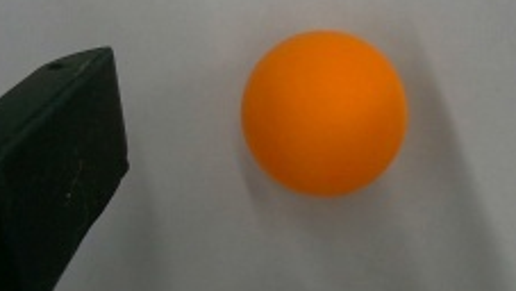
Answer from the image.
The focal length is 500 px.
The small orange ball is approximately 3.9 centimeters in width.
